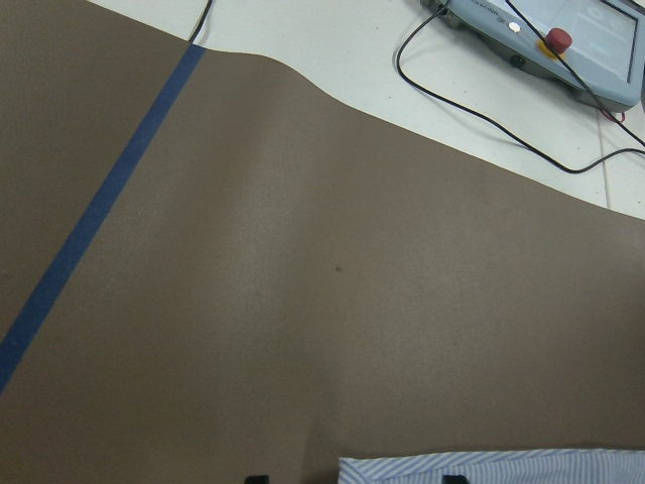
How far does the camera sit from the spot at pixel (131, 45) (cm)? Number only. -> 27.8
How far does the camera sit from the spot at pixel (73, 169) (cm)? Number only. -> 22.9
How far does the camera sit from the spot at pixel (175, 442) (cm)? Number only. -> 18.6
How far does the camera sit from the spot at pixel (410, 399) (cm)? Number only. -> 22.2
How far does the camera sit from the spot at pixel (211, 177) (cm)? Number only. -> 24.9
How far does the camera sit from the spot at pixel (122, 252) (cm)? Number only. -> 21.6
